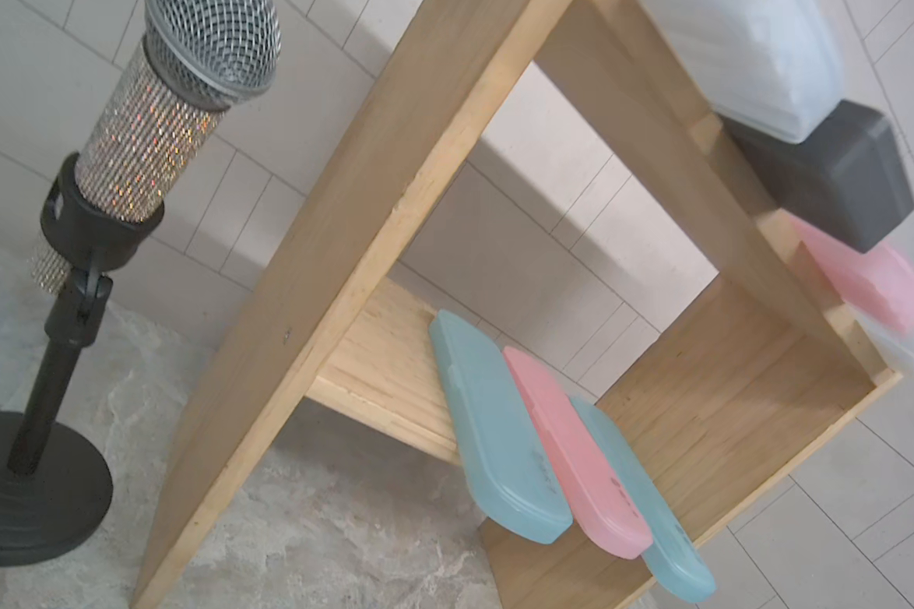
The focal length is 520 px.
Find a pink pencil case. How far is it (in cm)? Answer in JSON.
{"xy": [607, 516], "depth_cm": 35.8}
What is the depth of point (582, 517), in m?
0.361
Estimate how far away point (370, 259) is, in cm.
24.4
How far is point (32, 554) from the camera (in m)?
0.311
